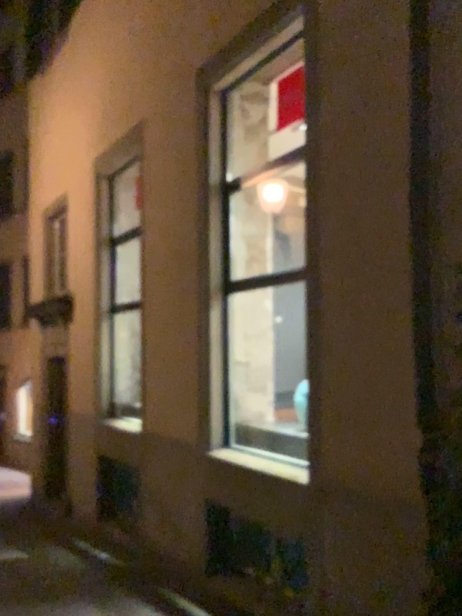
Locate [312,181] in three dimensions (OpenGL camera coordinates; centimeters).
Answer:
(52, 81, -453)

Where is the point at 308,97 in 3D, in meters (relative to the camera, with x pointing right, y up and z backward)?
(0.50, 1.35, -4.54)

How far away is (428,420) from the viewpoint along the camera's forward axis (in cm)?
341

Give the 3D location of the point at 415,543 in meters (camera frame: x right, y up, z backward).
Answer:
(0.98, -1.25, -3.71)

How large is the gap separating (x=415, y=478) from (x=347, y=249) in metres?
1.38

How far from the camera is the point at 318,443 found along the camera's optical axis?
443 centimetres

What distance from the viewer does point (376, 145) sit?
4.02m

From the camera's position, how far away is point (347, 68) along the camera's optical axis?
4236 mm

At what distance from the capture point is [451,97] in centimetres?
357

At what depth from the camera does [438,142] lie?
363 cm

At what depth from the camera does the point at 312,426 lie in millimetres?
4532

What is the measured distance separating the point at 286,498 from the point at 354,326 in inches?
55.6

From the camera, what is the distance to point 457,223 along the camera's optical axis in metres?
3.47

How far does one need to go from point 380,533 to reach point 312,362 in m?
1.15

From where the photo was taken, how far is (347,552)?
162 inches
